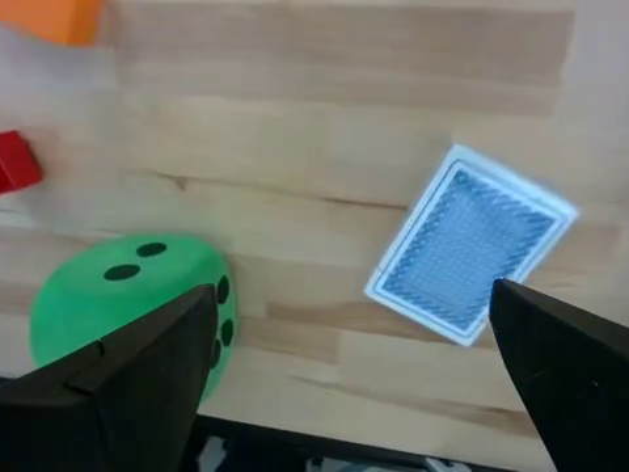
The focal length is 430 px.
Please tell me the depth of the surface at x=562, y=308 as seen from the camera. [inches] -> about 3.4 inches
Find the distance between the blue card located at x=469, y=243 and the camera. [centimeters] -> about 20.9 centimeters
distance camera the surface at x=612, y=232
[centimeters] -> about 21.1 centimeters
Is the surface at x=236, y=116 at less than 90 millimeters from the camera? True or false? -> false
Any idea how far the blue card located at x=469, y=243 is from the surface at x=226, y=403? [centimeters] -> about 21.3 centimeters
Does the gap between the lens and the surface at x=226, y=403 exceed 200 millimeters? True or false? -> true
